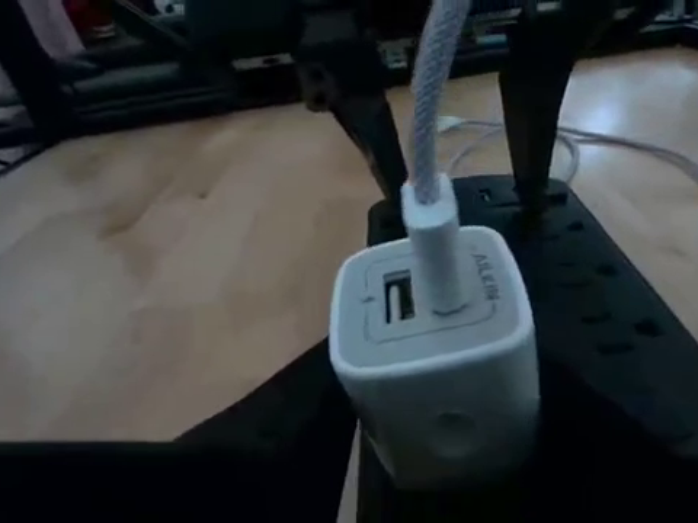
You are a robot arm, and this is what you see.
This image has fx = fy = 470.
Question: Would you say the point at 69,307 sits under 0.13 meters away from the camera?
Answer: nope

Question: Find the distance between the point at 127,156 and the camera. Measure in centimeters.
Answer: ~47.4 centimeters

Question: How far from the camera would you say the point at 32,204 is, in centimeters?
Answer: ~40.3 centimeters

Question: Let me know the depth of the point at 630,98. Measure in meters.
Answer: ~0.376 meters

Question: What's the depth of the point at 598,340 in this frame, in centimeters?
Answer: ~14.2 centimeters

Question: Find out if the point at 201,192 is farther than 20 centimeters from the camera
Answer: yep

